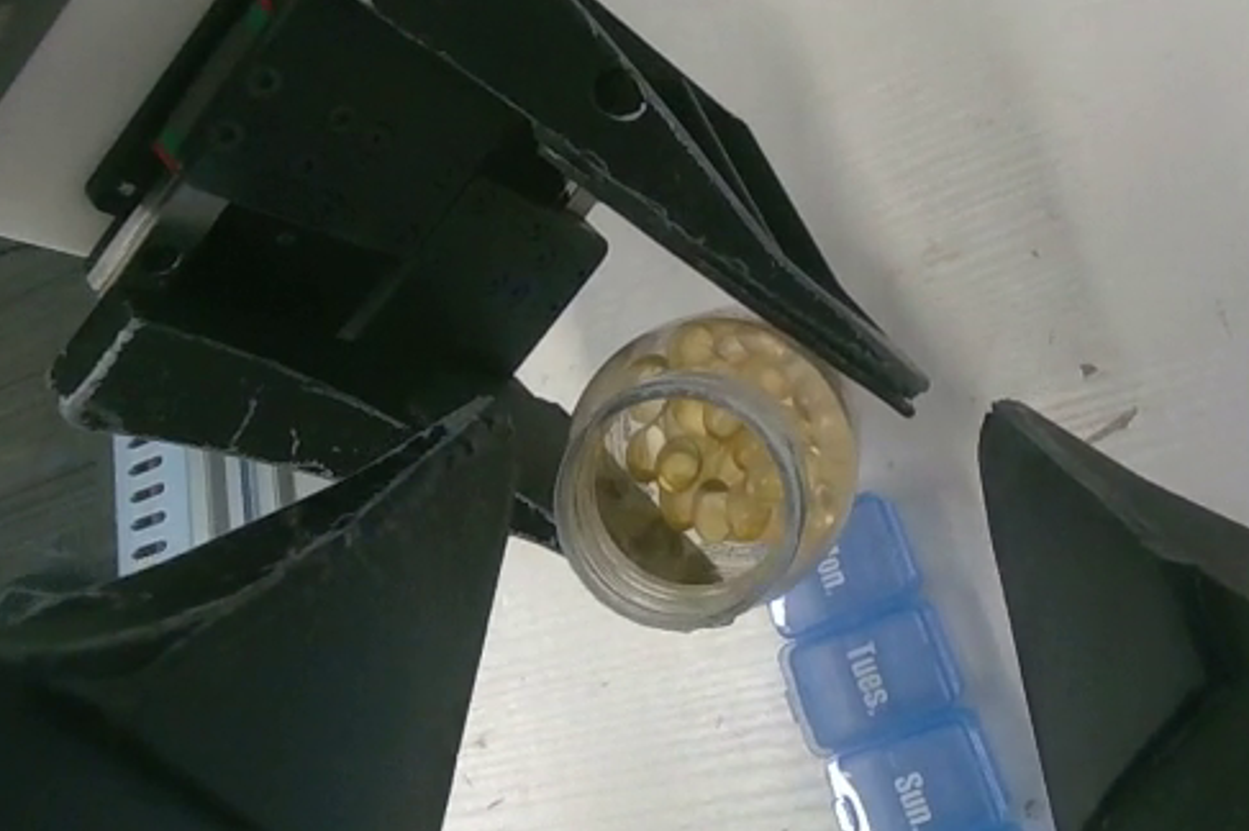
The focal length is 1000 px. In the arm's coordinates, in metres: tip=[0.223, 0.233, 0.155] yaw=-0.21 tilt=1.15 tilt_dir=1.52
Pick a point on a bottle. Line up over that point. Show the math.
Bottle: at (706, 488)
Spot straight below the gripper: (748, 422)
Offset right in the image ≈ -0.007 m
Offset up in the image ≈ -0.010 m
Image right, in the arm's axes = (cos(yaw), sin(yaw)) = (cos(-0.21), sin(-0.21)) = (0.978, -0.208)
Image up, in the arm's axes = (-sin(yaw), cos(yaw)) = (0.208, 0.978)
Move = offset right * image right + offset up * image up = -0.007 * (0.978, -0.208) + (-0.010) * (0.208, 0.978) = (-0.009, -0.008) m
New position = tip + move = (0.223, 0.233) + (-0.009, -0.008) = (0.214, 0.225) m
Distance to move = sqrt((-0.009)^2 + (-0.008)^2) = 0.012 m
Already lined up (within 0.02 m)? 0.012 < 0.02, so yes
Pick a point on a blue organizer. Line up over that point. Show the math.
Blue organizer: at (865, 680)
Spot straight below the gripper: (748, 422)
Offset right in the image ≈ -0.014 m (measured in the arm's xy plane; from this camera angle, the point appears right of the landing spot)
Offset up in the image ≈ -0.050 m
Image right, in the arm's axes = (cos(yaw), sin(yaw)) = (cos(-0.21), sin(-0.21)) = (0.978, -0.208)
Image up, in the arm's axes = (-sin(yaw), cos(yaw)) = (0.208, 0.978)
Move = offset right * image right + offset up * image up = -0.014 * (0.978, -0.208) + (-0.050) * (0.208, 0.978) = (-0.024, -0.046) m
New position = tip + move = (0.223, 0.233) + (-0.024, -0.046) = (0.199, 0.187) m
Distance to move = sqrt((-0.024)^2 + (-0.046)^2) = 0.052 m
Already lined up (within 0.02 m)? 0.052 >= 0.02, so no
